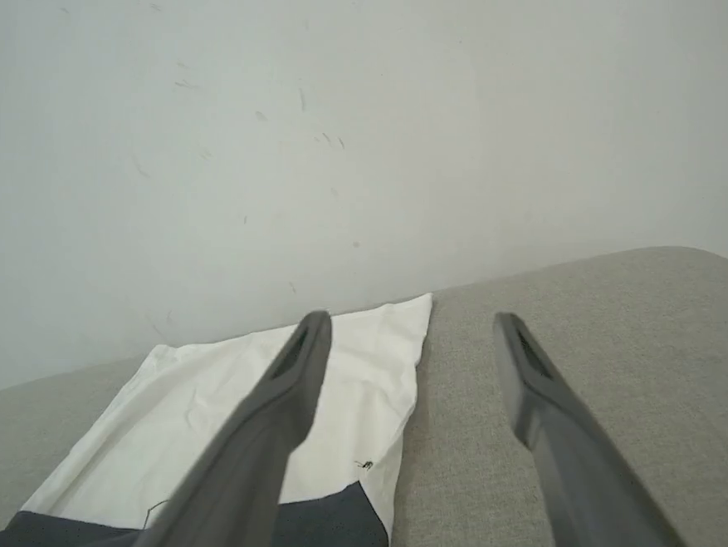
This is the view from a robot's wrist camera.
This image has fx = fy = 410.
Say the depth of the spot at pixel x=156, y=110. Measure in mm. Roughly 617 millimeters from the viewpoint.
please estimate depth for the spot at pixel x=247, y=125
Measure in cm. It's about 60.8 centimeters away.
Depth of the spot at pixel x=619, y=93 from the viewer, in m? 0.523 meters, roughly.
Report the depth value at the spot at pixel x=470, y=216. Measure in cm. Around 61.8 centimeters.
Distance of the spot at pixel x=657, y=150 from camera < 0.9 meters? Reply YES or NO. YES
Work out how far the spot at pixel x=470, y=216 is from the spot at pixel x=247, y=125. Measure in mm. My estimate is 352 millimeters.
